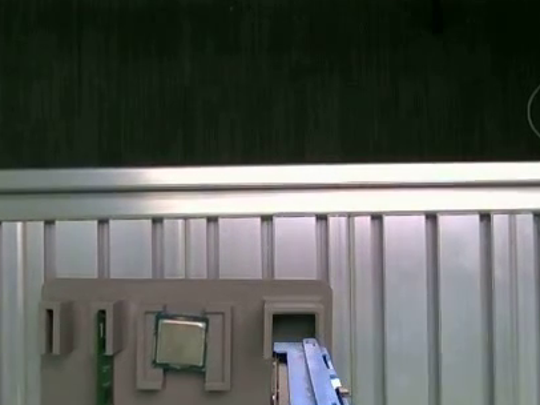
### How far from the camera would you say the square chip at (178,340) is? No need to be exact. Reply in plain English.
From the lens, the square chip at (178,340) is about 0.4 m away.

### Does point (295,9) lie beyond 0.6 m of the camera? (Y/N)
Y

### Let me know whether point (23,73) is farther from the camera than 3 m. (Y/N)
N

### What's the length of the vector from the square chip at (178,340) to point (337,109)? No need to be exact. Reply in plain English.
Point (337,109) lies at a distance from the square chip at (178,340) of about 0.9 m.

